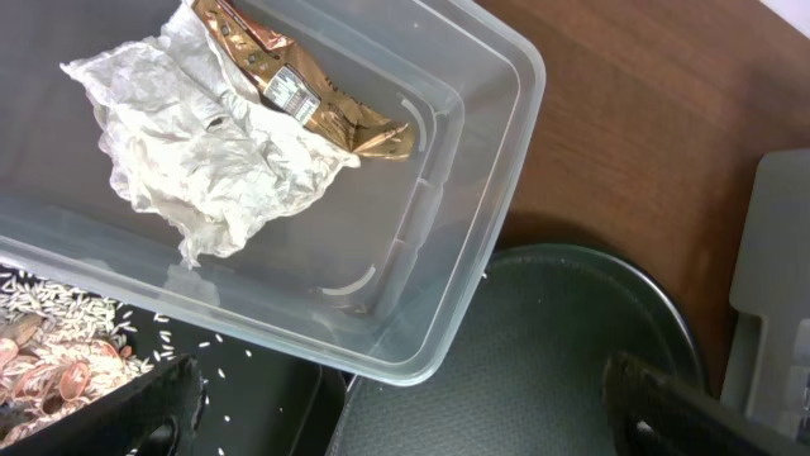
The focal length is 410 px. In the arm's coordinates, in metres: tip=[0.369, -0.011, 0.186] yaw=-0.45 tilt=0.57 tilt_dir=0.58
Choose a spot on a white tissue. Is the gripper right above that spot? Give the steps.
White tissue: at (223, 166)
Spot straight below the gripper: (315, 284)
Gap right in the image ≈ -0.055 m
Gap up in the image ≈ 0.071 m
Image right, in the arm's axes = (cos(yaw), sin(yaw)) = (cos(-0.45), sin(-0.45)) = (0.900, -0.435)
Image up, in the arm's axes = (-sin(yaw), cos(yaw)) = (0.435, 0.900)
Move = gap right × image right + gap up × image up = -0.055 × (0.900, -0.435) + 0.071 × (0.435, 0.900) = (-0.019, 0.088) m
New position = tip + move = (0.369, -0.011) + (-0.019, 0.088) = (0.350, 0.077) m
Length of the move = √((-0.019)² + 0.088²) = 0.090 m
Lined up (within 0.02 m)? 0.090 ≥ 0.02, so no
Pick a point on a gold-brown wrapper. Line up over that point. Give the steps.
Gold-brown wrapper: at (280, 67)
Spot straight below the gripper: (315, 284)
Gap right in the image ≈ -0.025 m
Gap up in the image ≈ 0.132 m
Image right, in the arm's axes = (cos(yaw), sin(yaw)) = (cos(-0.45), sin(-0.45)) = (0.900, -0.435)
Image up, in the arm's axes = (-sin(yaw), cos(yaw)) = (0.435, 0.900)
Move = gap right × image right + gap up × image up = -0.025 × (0.900, -0.435) + 0.132 × (0.435, 0.900) = (0.035, 0.130) m
New position = tip + move = (0.369, -0.011) + (0.035, 0.130) = (0.404, 0.119) m
Length of the move = √(0.035² + 0.130²) = 0.135 m
Lined up to begin with (within 0.02 m)? 0.135 ≥ 0.02, so no
